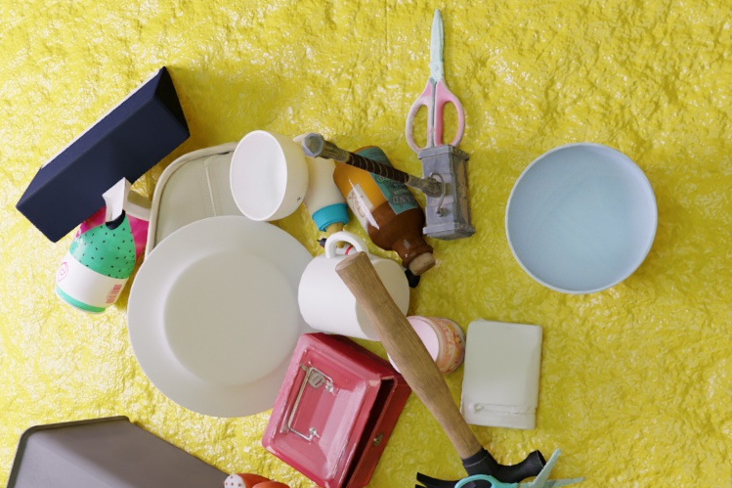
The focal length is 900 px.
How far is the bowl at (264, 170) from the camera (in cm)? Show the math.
Edges: (266, 131), (266, 221)
Real size ≈ 10.7 cm
Apparent size = 221 - 131 = 90 px
Depth = focal length · real size / apparent size = 900 · 10.7 / 90 = 107.0 cm
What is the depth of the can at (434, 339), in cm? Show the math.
Edges: (412, 315), (449, 373)
Real size ≈ 7.5 cm
Apparent size = √((449 - 412)² + (373 - 315)²) = 69 px
Depth = focal length · real size / apparent size = 900 · 7.5 / 69 = 97.8 cm
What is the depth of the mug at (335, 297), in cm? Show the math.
Edges: (320, 255), (404, 312)
Real size ≈ 11.4 cm
Apparent size = √((404 - 320)² + (312 - 255)²) = 102 px
Depth = focal length · real size / apparent size = 900 · 11.4 / 102 = 100.6 cm
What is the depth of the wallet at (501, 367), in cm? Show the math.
Edges: (501, 321), (501, 427)
Real size ≈ 11.5 cm
Apparent size = 427 - 321 = 106 px
Depth = focal length · real size / apparent size = 900 · 11.5 / 106 = 97.6 cm
